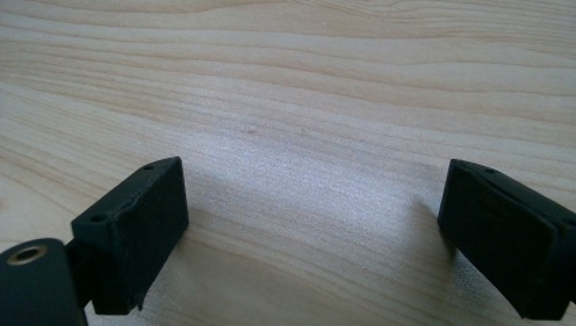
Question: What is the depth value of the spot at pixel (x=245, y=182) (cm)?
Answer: about 10.8 centimeters

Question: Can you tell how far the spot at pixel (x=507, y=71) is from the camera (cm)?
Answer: about 13.1 centimeters

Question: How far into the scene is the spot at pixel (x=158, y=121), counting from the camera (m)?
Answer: about 0.119 meters

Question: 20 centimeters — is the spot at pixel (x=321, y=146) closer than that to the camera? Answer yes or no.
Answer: yes

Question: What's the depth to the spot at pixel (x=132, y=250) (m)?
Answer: about 0.063 meters

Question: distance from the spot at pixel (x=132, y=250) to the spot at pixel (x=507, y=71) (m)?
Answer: about 0.160 meters

